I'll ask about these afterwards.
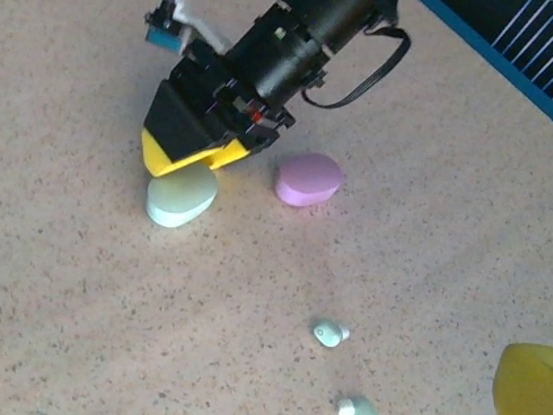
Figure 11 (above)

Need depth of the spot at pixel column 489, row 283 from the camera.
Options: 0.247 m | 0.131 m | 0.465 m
0.465 m

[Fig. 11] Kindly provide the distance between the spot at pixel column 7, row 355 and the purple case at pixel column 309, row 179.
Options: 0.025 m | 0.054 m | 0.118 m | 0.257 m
0.257 m

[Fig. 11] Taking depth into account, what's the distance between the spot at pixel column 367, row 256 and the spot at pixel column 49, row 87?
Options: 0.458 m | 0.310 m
0.310 m

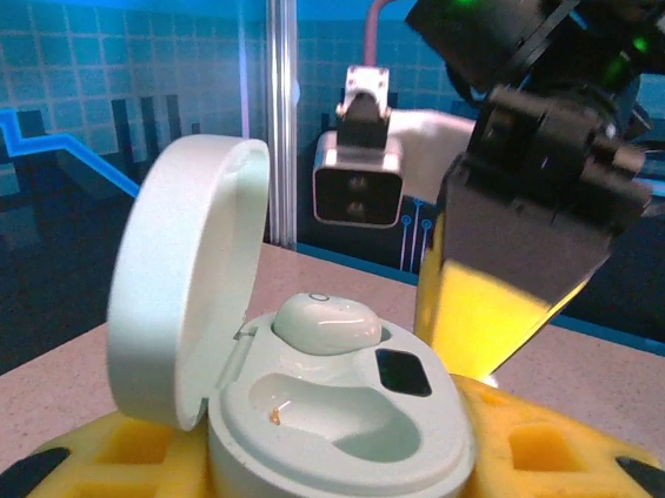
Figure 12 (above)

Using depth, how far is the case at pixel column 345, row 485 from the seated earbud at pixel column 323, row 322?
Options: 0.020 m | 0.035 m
0.035 m

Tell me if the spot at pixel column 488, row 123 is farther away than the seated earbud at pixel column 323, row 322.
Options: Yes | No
Yes

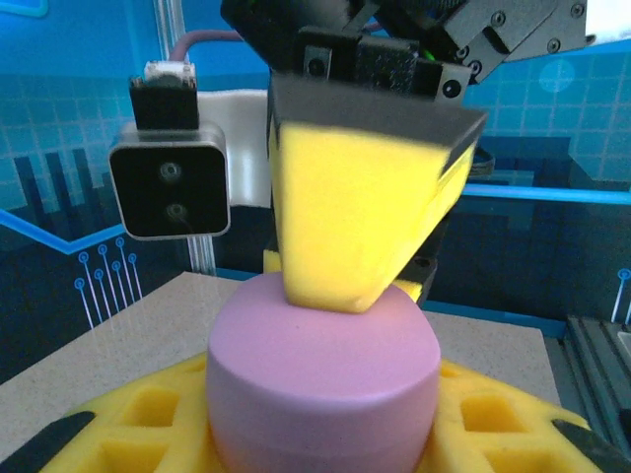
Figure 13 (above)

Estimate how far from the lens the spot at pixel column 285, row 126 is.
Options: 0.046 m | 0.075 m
0.075 m

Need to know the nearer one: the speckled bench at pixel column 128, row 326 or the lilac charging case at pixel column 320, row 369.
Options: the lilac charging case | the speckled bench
the lilac charging case

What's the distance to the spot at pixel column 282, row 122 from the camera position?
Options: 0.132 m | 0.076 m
0.076 m

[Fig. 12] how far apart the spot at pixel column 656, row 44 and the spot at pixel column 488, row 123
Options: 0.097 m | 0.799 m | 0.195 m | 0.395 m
0.097 m

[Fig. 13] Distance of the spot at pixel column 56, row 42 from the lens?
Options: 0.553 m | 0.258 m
0.553 m

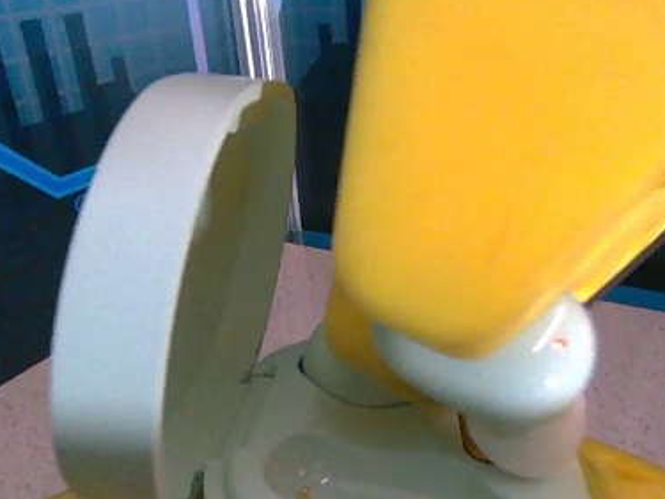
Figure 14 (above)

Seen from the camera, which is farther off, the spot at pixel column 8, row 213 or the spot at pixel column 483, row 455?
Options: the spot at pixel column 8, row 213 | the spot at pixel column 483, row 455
the spot at pixel column 8, row 213

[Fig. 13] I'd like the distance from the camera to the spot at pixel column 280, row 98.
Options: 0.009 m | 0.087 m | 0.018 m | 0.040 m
0.087 m

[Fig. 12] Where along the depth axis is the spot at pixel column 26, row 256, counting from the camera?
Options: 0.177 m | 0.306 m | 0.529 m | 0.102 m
0.529 m

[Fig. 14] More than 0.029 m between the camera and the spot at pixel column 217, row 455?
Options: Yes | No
Yes

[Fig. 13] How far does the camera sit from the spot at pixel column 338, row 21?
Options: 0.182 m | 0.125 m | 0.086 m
0.182 m

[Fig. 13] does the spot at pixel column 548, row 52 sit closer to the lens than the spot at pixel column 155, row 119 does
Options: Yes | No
No

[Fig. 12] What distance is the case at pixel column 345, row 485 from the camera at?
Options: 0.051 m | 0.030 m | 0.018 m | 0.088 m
0.051 m

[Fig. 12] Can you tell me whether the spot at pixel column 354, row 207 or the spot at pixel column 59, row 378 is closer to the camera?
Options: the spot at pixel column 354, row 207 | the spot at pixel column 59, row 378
the spot at pixel column 354, row 207

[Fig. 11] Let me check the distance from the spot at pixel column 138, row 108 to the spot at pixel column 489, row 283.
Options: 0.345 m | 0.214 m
0.345 m

